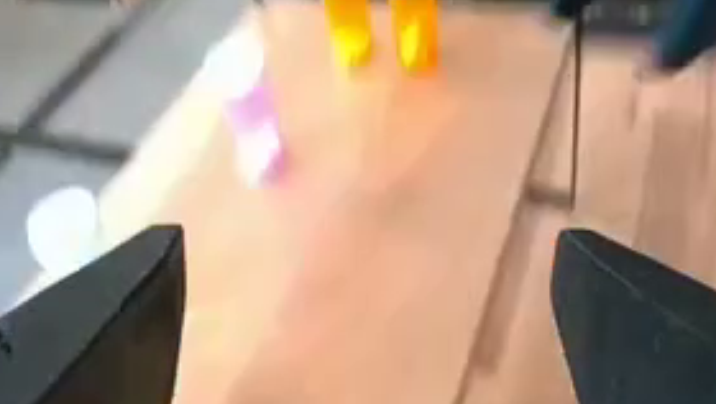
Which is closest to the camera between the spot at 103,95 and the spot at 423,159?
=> The spot at 423,159
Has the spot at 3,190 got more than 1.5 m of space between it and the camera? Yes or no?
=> Yes
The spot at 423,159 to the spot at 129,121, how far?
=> 1.85 m
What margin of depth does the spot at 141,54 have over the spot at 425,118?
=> 1.94 m
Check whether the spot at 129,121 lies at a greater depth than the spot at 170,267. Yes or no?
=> Yes
